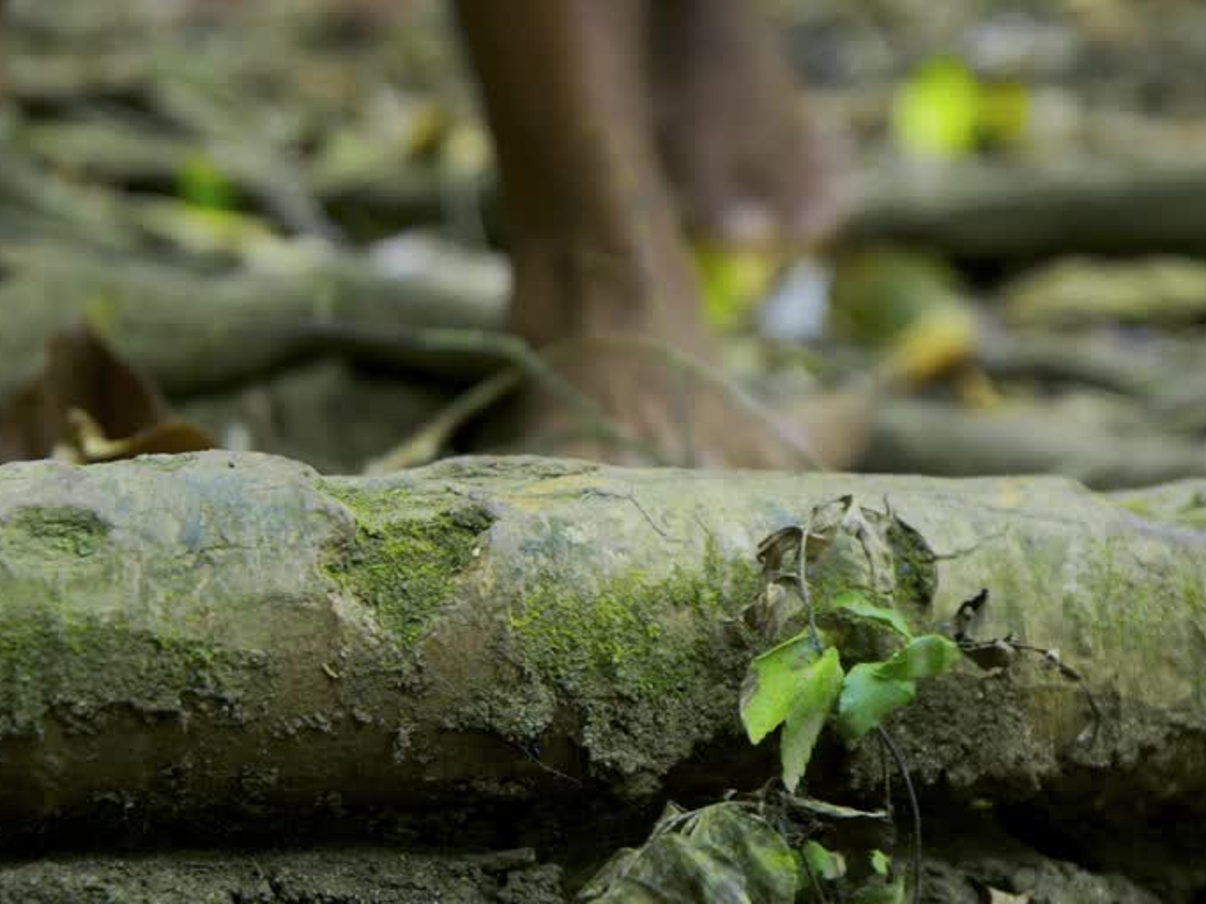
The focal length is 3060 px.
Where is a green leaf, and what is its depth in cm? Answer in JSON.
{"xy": [793, 699], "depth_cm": 70.5}
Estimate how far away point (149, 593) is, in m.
0.701
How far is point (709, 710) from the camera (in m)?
0.725
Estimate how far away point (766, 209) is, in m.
1.357
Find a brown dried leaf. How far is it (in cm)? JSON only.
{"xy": [87, 409], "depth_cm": 91.3}
